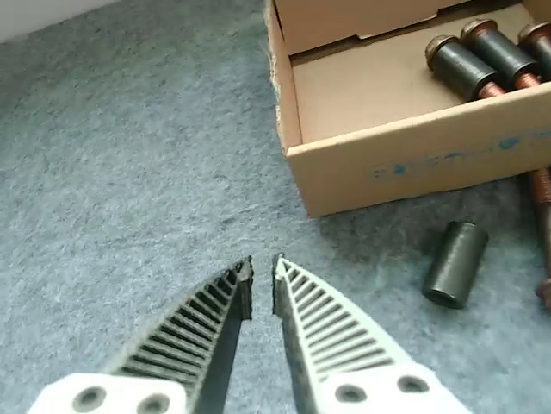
The loose sleeve has a depth from the camera of 0.16 meters.
At its longest, the loose sleeve measures roughly 0.04 meters.
The actual distance between the loose sleeve near (455, 263) and the box near (405, 165) is close to 0.05 meters.
